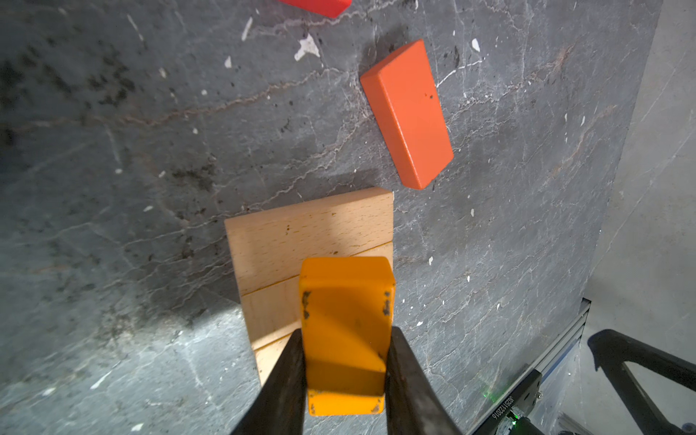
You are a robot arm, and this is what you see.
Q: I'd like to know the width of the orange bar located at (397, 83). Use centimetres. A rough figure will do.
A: That'd be about 3 centimetres.
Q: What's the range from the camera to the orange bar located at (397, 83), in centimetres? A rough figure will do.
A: The orange bar located at (397, 83) sits about 11 centimetres away.
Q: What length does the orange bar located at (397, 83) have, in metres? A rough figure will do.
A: around 0.06 metres
